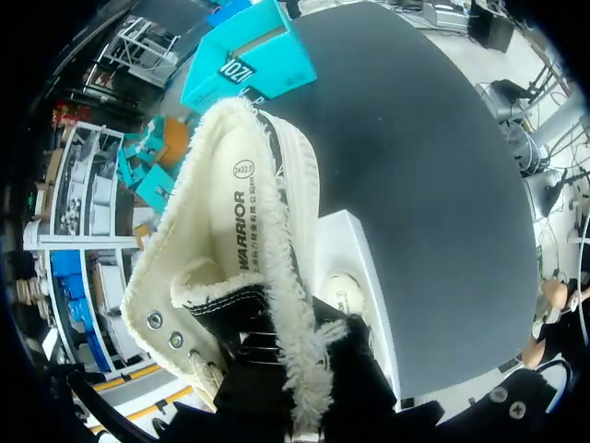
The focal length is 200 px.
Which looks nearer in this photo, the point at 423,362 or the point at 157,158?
the point at 423,362

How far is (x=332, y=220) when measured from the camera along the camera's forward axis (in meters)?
0.33

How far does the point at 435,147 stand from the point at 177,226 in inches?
15.07

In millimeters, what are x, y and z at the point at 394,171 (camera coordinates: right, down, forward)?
(152, -101, 300)

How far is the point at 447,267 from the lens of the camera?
0.860 ft

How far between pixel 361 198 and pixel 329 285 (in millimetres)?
155

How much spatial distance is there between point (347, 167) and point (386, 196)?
0.284ft

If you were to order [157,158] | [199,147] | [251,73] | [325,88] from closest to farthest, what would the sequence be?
[199,147] → [251,73] → [325,88] → [157,158]

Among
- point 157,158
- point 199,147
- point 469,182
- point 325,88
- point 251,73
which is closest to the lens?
point 199,147

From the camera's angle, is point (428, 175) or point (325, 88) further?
point (325, 88)

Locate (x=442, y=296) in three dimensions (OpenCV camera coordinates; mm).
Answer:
(238, 115, 262)

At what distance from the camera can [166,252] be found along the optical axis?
8.6 cm

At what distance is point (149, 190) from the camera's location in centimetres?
104.4

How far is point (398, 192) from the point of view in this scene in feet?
0.98

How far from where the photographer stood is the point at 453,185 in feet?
0.85

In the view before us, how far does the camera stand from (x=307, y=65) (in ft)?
0.99

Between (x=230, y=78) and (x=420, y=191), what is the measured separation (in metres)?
0.43

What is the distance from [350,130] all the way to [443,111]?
205mm

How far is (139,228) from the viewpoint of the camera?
3.815 feet

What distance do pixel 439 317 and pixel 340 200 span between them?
282mm

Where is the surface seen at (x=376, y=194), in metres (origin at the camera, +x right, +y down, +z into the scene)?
(0.120, -0.060, 0.311)

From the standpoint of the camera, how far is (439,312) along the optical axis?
0.859 feet
